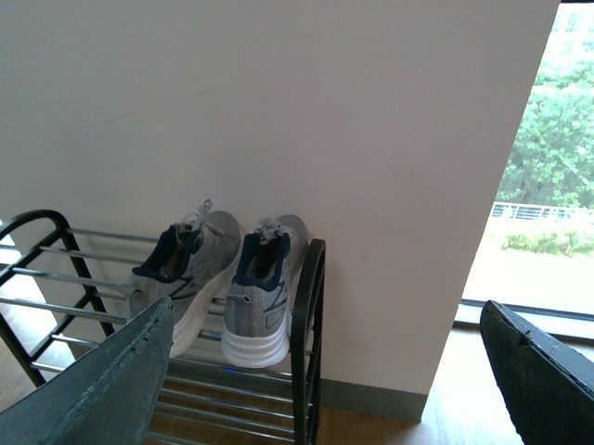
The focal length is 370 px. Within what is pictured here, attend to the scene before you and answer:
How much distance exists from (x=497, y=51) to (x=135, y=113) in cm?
50.6

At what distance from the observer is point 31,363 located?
2.168 ft

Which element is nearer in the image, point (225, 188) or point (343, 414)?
point (225, 188)

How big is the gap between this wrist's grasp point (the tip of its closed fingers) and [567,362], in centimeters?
5.4

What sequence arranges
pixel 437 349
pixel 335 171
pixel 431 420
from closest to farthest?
1. pixel 335 171
2. pixel 437 349
3. pixel 431 420

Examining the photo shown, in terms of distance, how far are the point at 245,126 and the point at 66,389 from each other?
512mm

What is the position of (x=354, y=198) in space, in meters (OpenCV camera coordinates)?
(0.088, -0.043, 0.571)

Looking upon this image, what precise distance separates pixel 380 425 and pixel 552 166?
0.85 meters

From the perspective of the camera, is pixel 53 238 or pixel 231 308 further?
pixel 53 238

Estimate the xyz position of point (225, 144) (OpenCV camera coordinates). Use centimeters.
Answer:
(-11.0, -12.6, 56.3)

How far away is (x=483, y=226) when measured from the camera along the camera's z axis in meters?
0.56

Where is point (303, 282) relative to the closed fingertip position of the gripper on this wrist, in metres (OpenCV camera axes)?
(-0.001, 0.045, 0.347)

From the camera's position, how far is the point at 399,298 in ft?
2.16

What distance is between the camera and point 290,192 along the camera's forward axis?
1.907 ft

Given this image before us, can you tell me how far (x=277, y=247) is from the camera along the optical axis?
0.48 meters

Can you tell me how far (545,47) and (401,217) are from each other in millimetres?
277

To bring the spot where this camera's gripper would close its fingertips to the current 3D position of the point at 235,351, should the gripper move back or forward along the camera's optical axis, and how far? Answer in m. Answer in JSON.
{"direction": "forward", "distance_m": 0.342}

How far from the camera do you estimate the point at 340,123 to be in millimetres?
520

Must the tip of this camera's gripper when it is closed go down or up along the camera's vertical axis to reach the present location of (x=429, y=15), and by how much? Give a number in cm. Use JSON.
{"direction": "up", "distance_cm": 27.4}

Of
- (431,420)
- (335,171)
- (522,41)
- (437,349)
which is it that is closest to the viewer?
(522,41)

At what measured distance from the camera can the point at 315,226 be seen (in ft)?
1.98

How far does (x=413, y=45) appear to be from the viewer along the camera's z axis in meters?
0.45

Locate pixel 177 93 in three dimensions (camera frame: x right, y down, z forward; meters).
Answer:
(-0.174, -0.195, 0.537)

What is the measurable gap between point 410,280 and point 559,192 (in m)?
0.77

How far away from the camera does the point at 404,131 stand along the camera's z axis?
512 mm

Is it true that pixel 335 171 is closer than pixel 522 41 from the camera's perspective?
No
